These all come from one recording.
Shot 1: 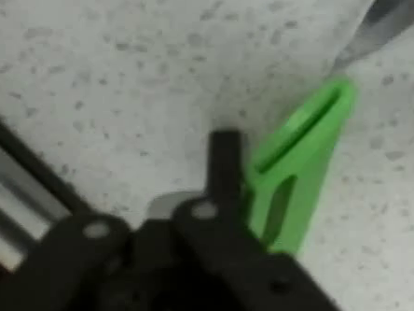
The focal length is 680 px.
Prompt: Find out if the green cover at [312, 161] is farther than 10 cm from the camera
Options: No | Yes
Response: Yes

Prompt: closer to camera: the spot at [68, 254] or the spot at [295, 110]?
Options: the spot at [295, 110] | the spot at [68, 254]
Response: the spot at [68, 254]

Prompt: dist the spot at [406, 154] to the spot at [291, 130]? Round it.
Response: 4 cm

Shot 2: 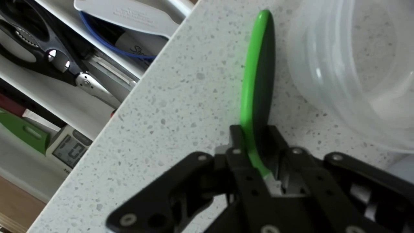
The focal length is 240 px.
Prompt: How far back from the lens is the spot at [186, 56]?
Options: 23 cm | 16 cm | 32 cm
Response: 16 cm

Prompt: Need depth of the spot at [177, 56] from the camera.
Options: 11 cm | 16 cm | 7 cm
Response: 16 cm

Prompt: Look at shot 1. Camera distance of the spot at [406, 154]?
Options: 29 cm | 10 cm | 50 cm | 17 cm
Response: 17 cm

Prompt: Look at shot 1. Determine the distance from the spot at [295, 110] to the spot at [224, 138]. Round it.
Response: 2 cm

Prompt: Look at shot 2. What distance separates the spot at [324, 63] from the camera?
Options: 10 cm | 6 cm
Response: 10 cm

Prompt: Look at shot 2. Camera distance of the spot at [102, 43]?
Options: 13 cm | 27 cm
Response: 27 cm

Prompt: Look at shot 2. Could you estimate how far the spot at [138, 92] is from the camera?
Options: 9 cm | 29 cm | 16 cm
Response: 16 cm

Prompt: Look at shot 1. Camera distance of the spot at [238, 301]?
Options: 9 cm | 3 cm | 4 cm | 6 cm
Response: 9 cm

